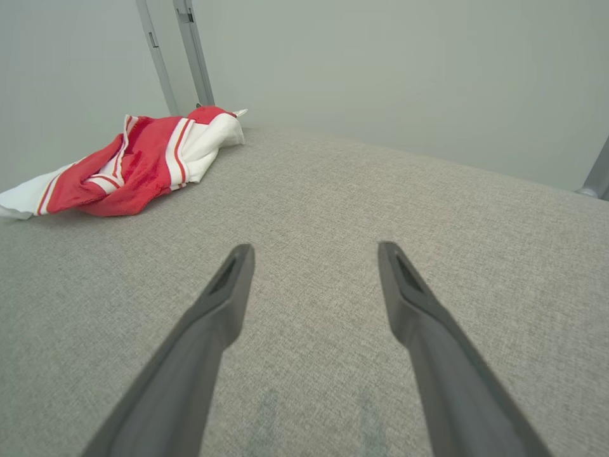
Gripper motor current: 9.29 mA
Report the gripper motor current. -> 9.29 mA
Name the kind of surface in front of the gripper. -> A grey, fabric-like surface
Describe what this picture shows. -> A crumpled red and white striped cloth lies on a grey textured surface near pale walls, with two dark gripper fingers in the foreground.
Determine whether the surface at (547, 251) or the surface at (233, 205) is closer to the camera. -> the surface at (547, 251)
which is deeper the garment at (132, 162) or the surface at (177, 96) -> the surface at (177, 96)
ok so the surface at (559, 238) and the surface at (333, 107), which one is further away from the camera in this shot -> the surface at (333, 107)
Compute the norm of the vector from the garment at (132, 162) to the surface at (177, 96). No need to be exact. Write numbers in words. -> twenty-eight inches
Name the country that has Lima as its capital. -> Lima is the capital of Peru.
